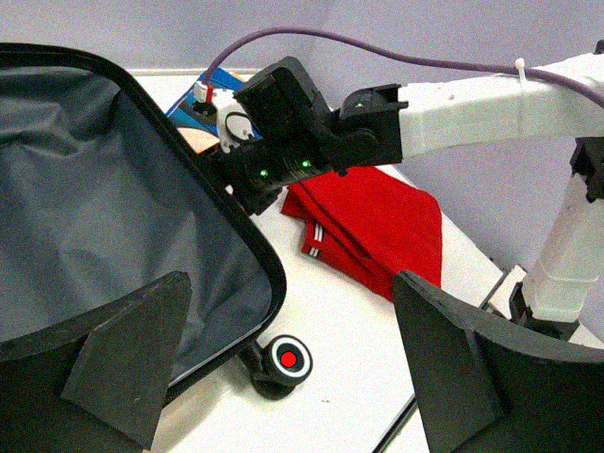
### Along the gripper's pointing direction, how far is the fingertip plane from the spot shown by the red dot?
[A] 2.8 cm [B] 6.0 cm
[B]

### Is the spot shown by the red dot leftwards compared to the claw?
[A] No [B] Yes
[B]

